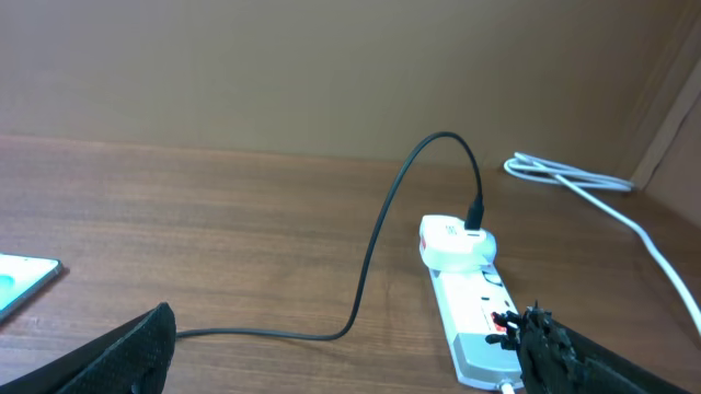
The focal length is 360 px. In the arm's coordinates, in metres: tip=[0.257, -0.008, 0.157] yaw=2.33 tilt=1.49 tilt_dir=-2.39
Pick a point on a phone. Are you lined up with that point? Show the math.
Phone: pixel (27, 273)
Going straight down, the gripper lands: below the picture
Offset right in the picture: about -0.271 m
Offset up in the picture: about 0.172 m
Picture right, in the arm's axes = (cos(yaw), sin(yaw)) = (cos(2.33), sin(2.33)) = (-0.688, 0.725)
Picture up, in the arm's axes = (-sin(yaw), cos(yaw)) = (-0.725, -0.688)
Move = offset right * picture right + offset up * picture up = -0.271 * (-0.688, 0.725) + 0.172 * (-0.725, -0.688) = (0.062, -0.315) m
New position = tip + move = (0.257, -0.008) + (0.062, -0.315) = (0.319, -0.323) m
Distance to move = sqrt(0.062^2 + (-0.315)^2) = 0.321 m
Lined up (within 0.02 m)? 0.321 >= 0.02, so no
